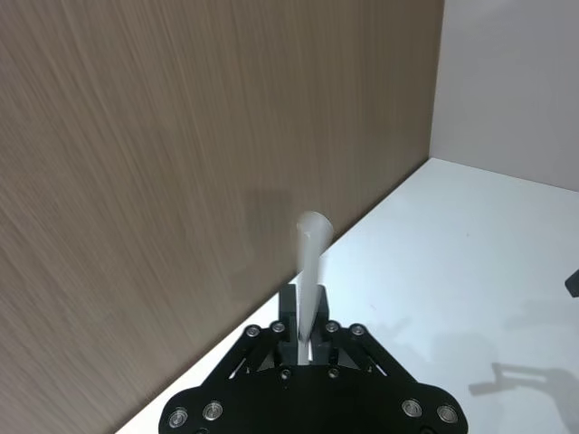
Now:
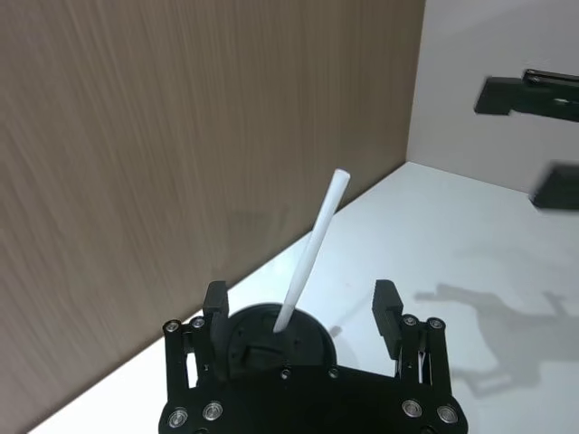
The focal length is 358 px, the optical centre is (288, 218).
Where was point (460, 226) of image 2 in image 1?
[495, 229]
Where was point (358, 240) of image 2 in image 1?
[384, 252]
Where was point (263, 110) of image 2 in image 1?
[272, 128]
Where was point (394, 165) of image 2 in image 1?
[418, 163]
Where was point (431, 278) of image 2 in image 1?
[467, 293]
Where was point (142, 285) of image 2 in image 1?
[156, 327]
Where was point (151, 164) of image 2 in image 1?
[153, 203]
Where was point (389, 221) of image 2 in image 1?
[416, 227]
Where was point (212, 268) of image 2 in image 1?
[229, 298]
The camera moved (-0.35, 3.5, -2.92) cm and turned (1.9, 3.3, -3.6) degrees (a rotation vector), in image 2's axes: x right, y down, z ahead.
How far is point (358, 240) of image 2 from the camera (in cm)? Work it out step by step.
Match in image 1: (384, 252)
Lens distortion: small
Corrected for the turn = (384, 252) rotated by (-1.9, -3.3, 3.6) degrees = (360, 269)
Parallax in y = 269 − 240 = 29 px
Pixels from centre = 269 − 218 = 51 px
Depth = (focal length × move down − pixels from centre × move ahead) / parallax = (358 × 3.5 − 51 × (-2.92)) / 29 = (1253 − (-148.92)) / 29 = 1401.92 / 29 = 48.3 cm
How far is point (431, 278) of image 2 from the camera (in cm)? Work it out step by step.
Match in image 1: (467, 293)
Lens distortion: small
Corrected for the turn = (467, 293) rotated by (-1.9, -3.3, 3.6) degrees = (438, 314)
Parallax in y = 314 − 278 = 36 px
Pixels from centre = 314 − 218 = 96 px
Depth = (focal length × move down − pixels from centre × move ahead) / parallax = (358 × 3.5 − 96 × (-2.92)) / 36 = (1253 − (-280.32)) / 36 = 1533.32 / 36 = 42.6 cm
